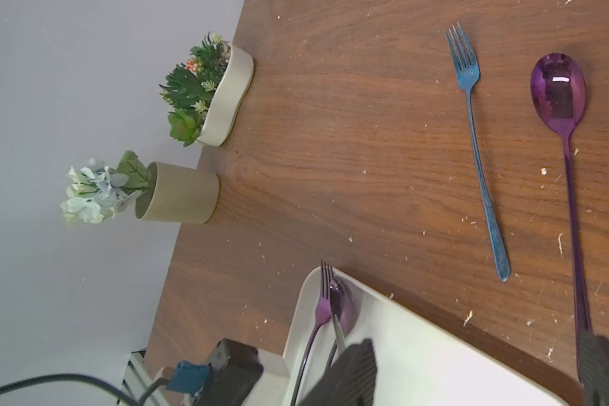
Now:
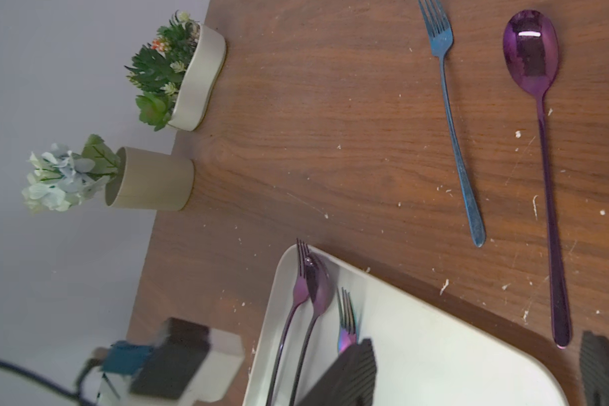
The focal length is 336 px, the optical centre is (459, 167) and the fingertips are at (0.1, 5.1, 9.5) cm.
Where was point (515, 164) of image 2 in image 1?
[541, 201]
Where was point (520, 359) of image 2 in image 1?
[542, 395]
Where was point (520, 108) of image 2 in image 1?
[546, 146]
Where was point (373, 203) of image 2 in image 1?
[398, 230]
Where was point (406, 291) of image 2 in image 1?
[427, 319]
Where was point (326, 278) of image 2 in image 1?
[350, 302]
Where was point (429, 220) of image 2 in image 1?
[453, 251]
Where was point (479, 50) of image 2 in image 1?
[505, 86]
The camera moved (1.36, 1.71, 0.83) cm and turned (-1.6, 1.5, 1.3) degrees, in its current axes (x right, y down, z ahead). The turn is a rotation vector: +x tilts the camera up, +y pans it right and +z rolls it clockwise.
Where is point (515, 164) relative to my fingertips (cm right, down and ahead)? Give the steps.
In image 1: (541, 201)
Lens distortion: small, but non-square pixels can throw off triangulation
Estimated depth ~ 24.3 cm
Right of the camera = (x - centre x) * depth / focal length = (515 - 459) * 24.3 / 336 = 4.0 cm
Down from the camera = (y - centre y) * depth / focal length = (164 - 167) * 24.3 / 336 = -0.2 cm
From the fingertips = (right, down, depth) - fingertips = (4.0, -0.2, 24.3) - (0.1, 5.1, 9.5) = (3.9, -5.3, 14.8) cm
If I closed now, would that point be between the fingertips? no
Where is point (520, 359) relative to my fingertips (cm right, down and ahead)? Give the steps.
In image 1: (542, 395)
Lens distortion: small, but non-square pixels can throw off triangulation
Estimated depth ~ 20.8 cm
Right of the camera ~ 3.8 cm
Down from the camera ~ 11.1 cm
From the fingertips = (right, down, depth) - fingertips = (3.8, 11.1, 20.8) - (0.1, 5.1, 9.5) = (3.7, 6.0, 11.3) cm
If I closed now, would that point be between the fingertips? no
